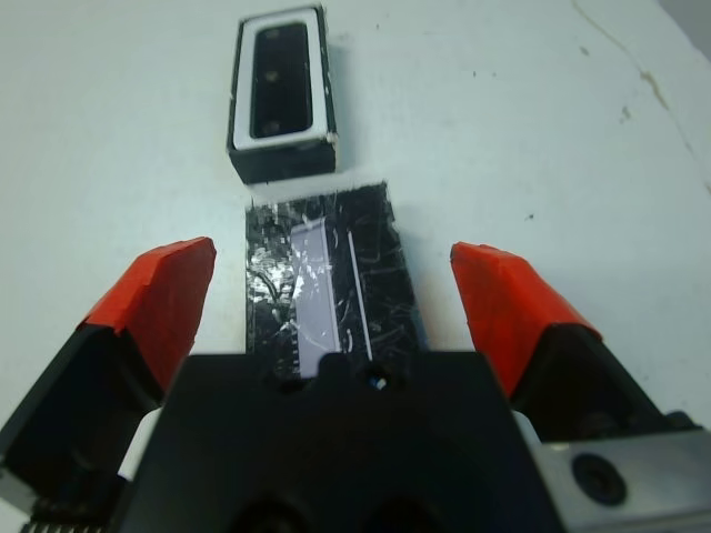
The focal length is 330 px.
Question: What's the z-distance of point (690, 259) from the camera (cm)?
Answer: Depth: 12.6 cm.

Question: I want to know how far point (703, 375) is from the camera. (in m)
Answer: Around 0.111 m.

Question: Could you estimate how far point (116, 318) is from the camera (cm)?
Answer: 7.4 cm, roughly.

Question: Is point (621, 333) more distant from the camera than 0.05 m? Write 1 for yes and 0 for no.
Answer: 1

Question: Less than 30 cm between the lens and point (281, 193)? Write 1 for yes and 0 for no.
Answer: 1

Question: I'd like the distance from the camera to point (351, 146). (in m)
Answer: Close to 0.183 m.

